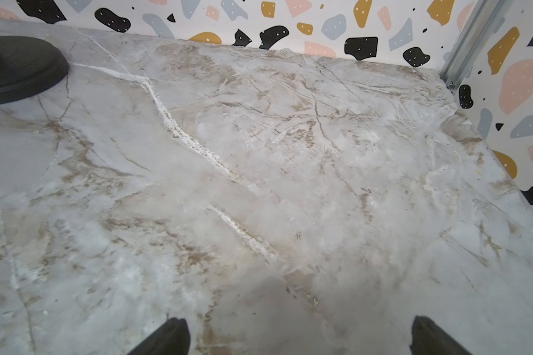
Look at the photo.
What is the forward (approach-axis) distance from the jaw tips to the black round stand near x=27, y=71 in m?
Answer:
0.202 m.
Gripper needs to face the black round stand. What's the shift across and up/down in m?
Answer:
Left by 0.282 m, up by 0.087 m.
